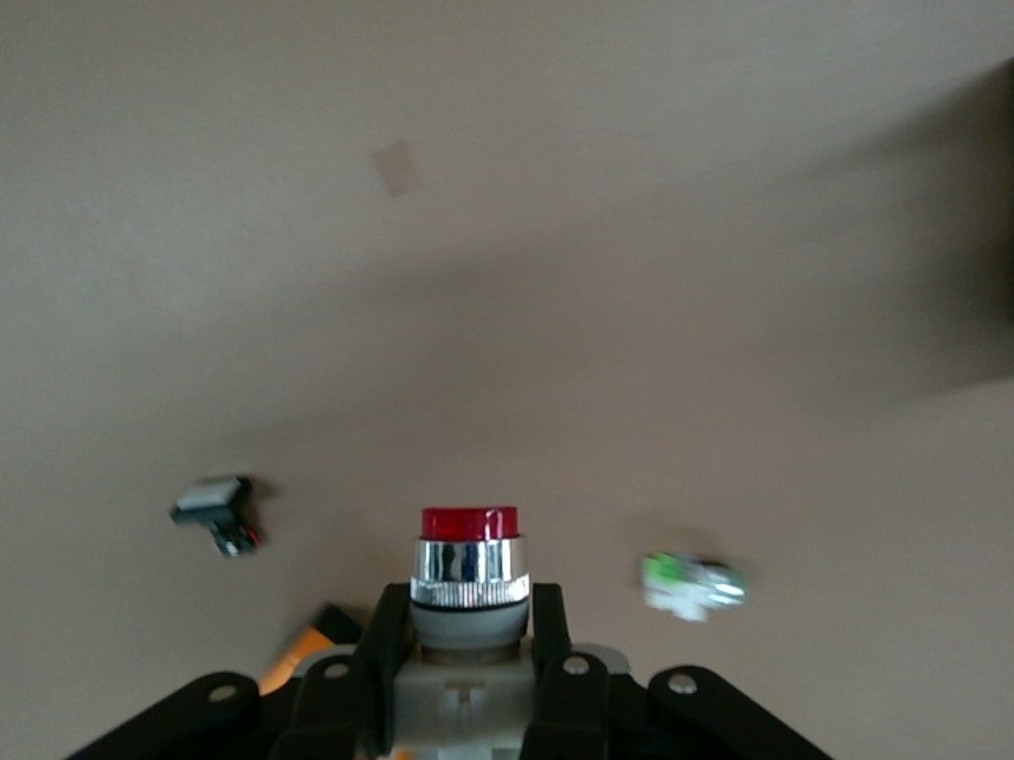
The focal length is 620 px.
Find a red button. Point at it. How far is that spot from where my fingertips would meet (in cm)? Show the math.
Where the fingertips would meet: pixel (473, 618), depth ≈ 16.4 cm
Red button: pixel (446, 523), depth ≈ 14.4 cm
Forward = object depth - fingertip depth = 14.4 - 16.4 = -2.0 cm
Right of the fingertips ≈ -0.5 cm
Down from the fingertips ≈ -3.0 cm
Total distance = sqrt(forward^2 + right^2 + down^2) = sqrt((-2.0)^2 + (-0.5)^2 + (-3.0)^2) = 3.6 cm
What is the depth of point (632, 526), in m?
0.448
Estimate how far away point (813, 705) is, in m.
0.488
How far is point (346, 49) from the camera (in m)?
0.357
